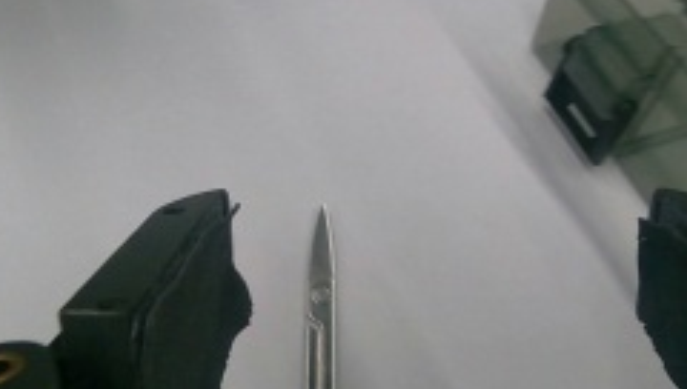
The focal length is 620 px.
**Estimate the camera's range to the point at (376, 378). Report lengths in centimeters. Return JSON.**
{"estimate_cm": 14}

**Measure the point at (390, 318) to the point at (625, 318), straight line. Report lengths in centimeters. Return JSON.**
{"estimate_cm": 6}

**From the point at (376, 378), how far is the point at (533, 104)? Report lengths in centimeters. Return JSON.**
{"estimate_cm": 10}

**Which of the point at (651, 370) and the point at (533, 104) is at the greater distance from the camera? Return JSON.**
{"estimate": "point at (533, 104)"}

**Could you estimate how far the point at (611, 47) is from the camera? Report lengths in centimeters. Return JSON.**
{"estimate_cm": 15}

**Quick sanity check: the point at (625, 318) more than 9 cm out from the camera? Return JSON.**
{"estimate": true}

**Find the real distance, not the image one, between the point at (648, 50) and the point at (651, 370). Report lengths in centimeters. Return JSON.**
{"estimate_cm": 8}

